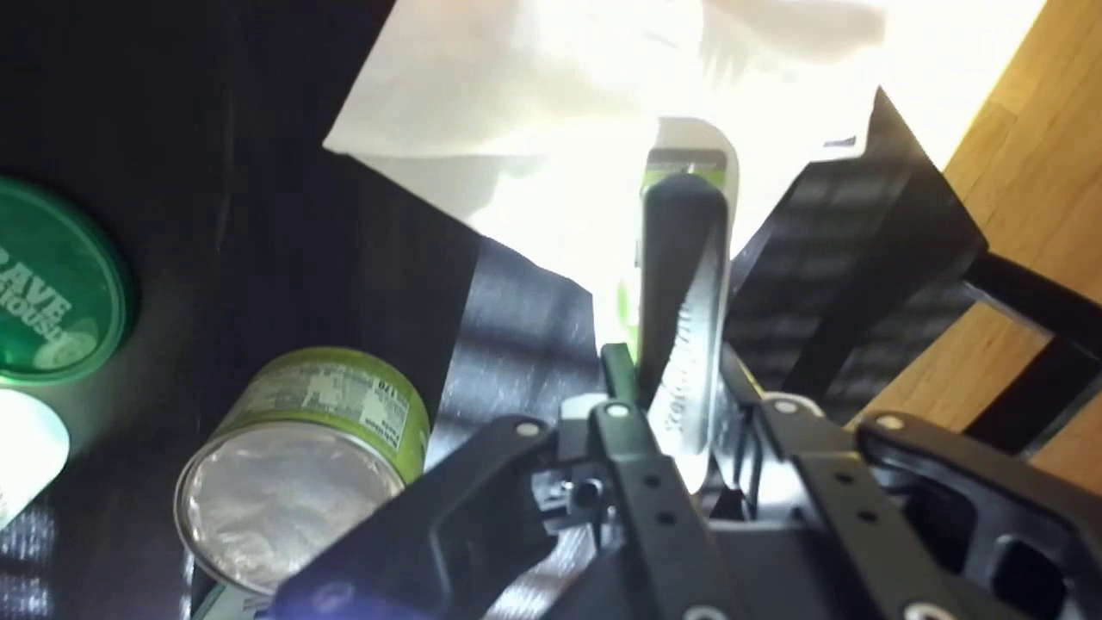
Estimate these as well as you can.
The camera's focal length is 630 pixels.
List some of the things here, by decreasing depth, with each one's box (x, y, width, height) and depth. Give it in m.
black metal chair: [724, 92, 378, 364], 0.599 m
white round object: [0, 389, 70, 140], 0.265 m
green plastic lid: [0, 177, 132, 208], 0.253 m
white paper sheet: [325, 0, 558, 293], 0.243 m
green tin can: [175, 348, 255, 248], 0.226 m

